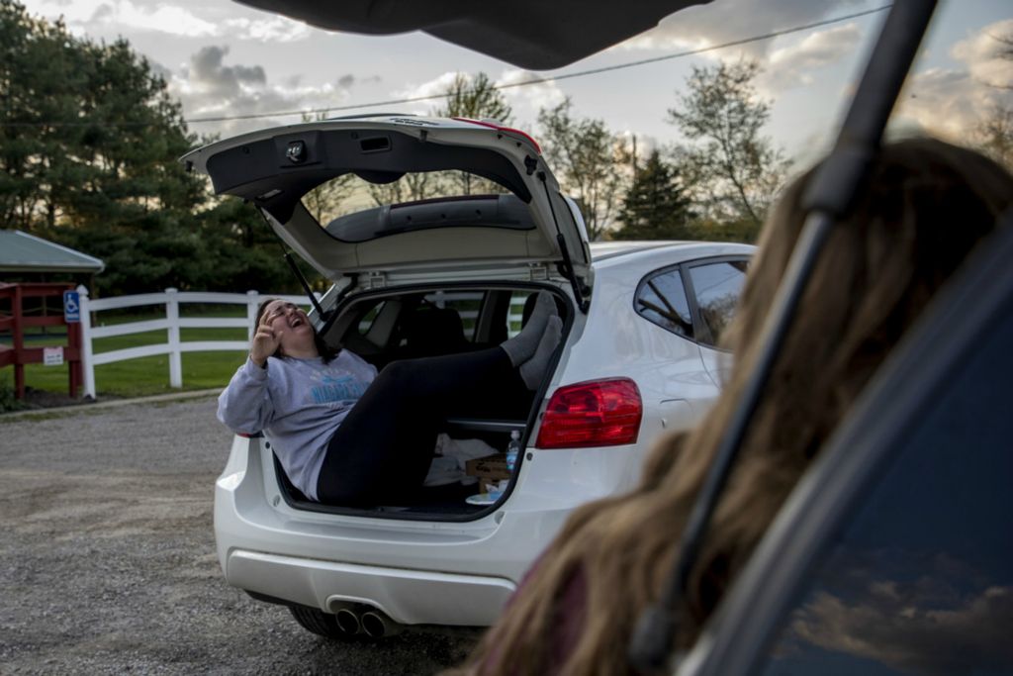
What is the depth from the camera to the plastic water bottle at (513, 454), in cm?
428.5
